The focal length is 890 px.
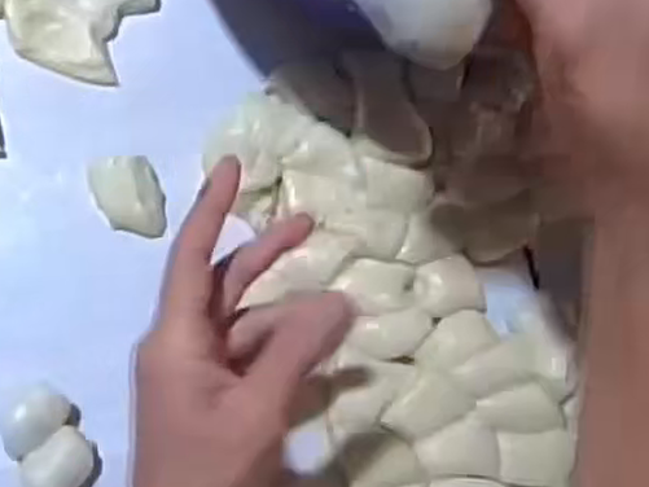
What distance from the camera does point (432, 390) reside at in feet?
1.637

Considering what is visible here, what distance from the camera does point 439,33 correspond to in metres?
0.331

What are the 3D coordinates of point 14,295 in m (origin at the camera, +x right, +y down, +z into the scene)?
(-0.174, 0.029, 0.482)

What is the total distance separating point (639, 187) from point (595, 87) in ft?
0.128

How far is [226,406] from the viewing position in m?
0.340

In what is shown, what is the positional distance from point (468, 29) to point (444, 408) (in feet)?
0.786

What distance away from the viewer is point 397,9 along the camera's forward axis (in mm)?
330

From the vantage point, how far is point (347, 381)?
0.492 metres

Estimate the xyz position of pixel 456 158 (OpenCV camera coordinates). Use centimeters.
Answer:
(7.5, -4.7, 53.4)

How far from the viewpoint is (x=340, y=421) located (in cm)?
48.7

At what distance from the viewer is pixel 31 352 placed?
1.572ft

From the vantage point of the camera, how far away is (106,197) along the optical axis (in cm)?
49.1

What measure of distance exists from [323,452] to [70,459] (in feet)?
0.452

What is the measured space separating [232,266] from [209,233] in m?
0.028

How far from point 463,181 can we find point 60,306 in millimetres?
244

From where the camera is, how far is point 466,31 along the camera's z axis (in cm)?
33.1

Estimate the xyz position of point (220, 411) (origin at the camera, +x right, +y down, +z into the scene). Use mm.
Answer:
(-40, 65, 339)
